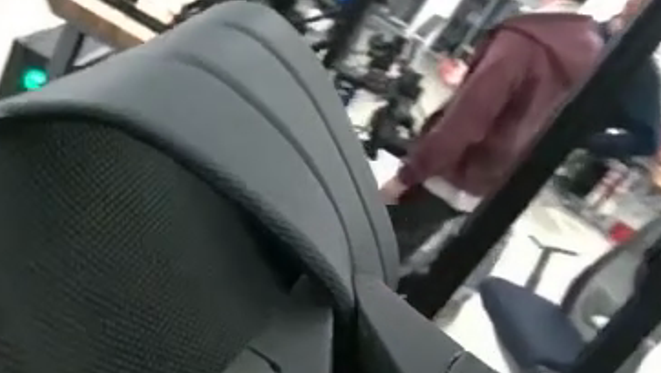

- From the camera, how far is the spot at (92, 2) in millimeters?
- 1752 millimetres
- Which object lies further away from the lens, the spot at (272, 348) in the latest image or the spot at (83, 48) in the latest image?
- the spot at (83, 48) in the latest image
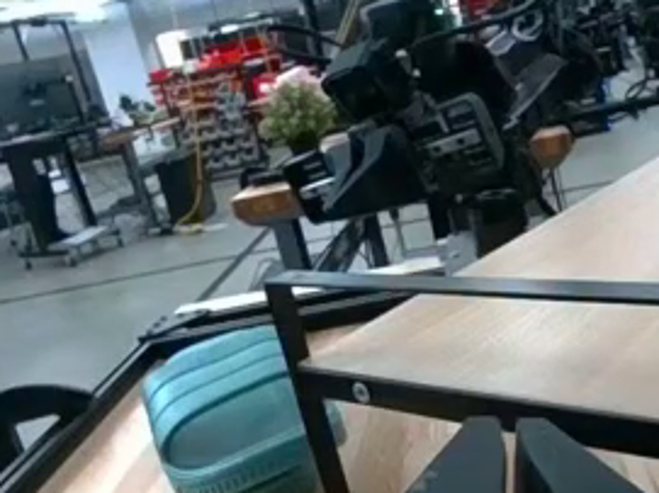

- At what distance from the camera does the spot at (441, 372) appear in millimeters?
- 253 millimetres
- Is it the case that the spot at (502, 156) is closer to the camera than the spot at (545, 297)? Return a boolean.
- false
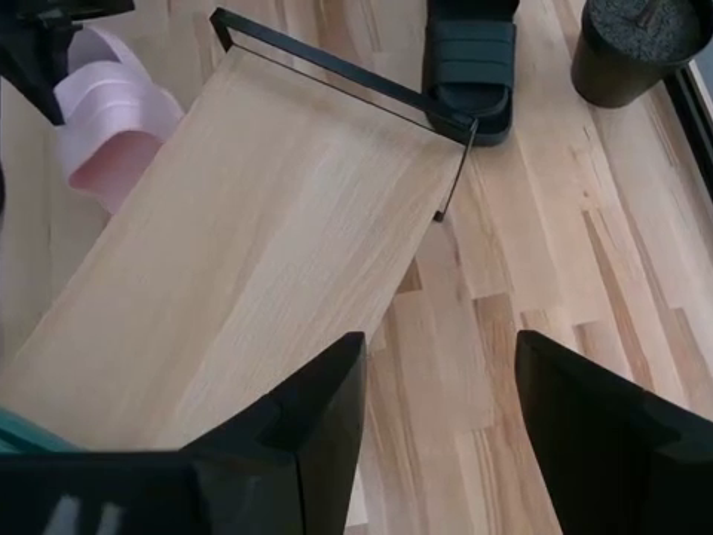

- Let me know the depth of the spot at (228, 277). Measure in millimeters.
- 328 millimetres
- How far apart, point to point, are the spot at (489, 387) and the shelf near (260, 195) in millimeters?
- 269 millimetres
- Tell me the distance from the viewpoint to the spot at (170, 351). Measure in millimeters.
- 317 millimetres
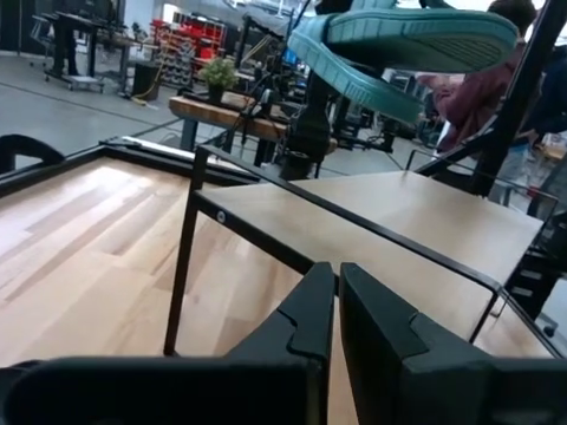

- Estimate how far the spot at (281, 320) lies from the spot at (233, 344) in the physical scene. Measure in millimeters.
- 320 millimetres
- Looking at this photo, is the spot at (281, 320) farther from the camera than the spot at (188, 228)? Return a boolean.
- false
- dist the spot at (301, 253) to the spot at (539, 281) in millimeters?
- 807 millimetres
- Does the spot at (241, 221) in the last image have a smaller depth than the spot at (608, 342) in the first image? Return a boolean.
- true
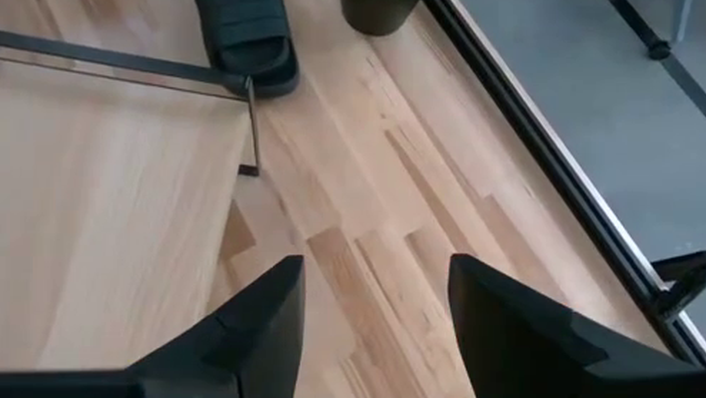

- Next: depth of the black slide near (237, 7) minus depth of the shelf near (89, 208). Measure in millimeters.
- 175 millimetres
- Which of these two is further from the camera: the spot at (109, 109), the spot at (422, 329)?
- the spot at (422, 329)
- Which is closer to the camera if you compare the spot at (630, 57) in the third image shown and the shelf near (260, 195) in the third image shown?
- the shelf near (260, 195) in the third image shown
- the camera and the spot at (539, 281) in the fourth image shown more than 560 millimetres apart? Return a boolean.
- true
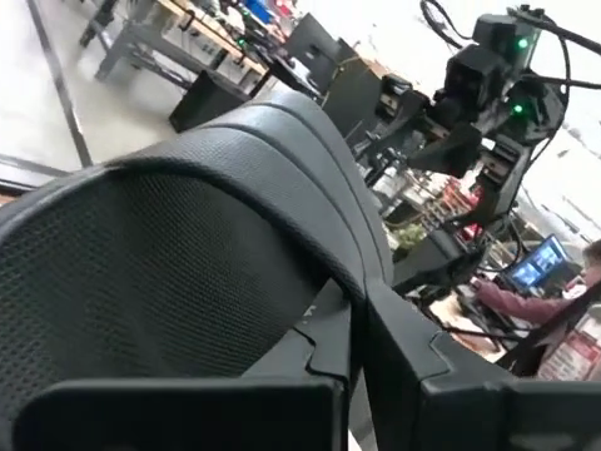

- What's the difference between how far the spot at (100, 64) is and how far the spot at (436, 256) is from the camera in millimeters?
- 2821 millimetres
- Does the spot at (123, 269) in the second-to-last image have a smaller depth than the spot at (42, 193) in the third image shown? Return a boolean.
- true
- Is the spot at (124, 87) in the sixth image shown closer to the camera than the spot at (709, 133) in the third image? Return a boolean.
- false
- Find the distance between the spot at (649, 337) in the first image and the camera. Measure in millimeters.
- 701 millimetres
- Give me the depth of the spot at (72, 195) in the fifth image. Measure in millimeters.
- 308 millimetres
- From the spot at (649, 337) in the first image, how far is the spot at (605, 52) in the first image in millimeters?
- 342 millimetres
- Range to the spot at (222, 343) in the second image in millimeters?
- 540 millimetres
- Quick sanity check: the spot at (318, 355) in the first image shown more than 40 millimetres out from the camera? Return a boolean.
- true
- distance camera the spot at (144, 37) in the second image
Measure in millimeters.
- 4943 millimetres
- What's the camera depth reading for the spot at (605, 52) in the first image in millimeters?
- 586 millimetres
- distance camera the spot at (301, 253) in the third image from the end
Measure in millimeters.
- 228 millimetres
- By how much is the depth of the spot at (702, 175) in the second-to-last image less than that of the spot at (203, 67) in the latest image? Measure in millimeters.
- 2302 millimetres
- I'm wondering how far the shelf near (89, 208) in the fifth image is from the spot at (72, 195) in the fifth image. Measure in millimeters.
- 15 millimetres
